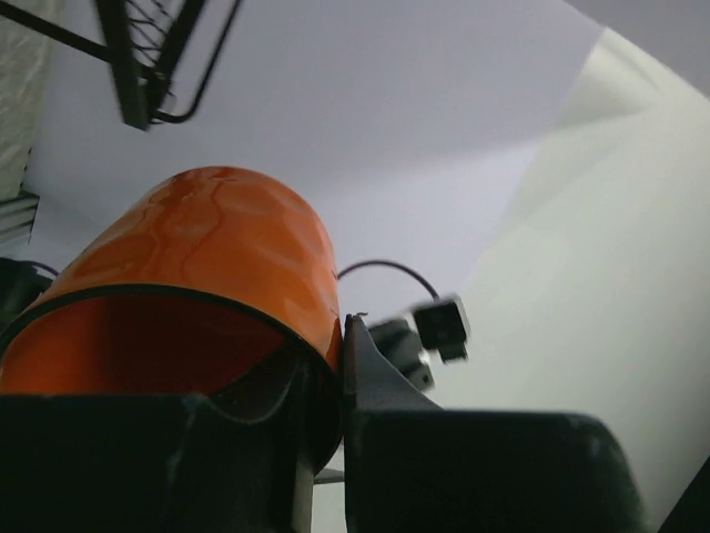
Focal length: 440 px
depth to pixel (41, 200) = 77 cm
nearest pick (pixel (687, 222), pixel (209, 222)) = Pixel (209, 222)
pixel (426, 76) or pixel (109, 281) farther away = Pixel (426, 76)
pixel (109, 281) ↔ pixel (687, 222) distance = 144 cm
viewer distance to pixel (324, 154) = 85 cm
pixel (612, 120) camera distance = 102 cm
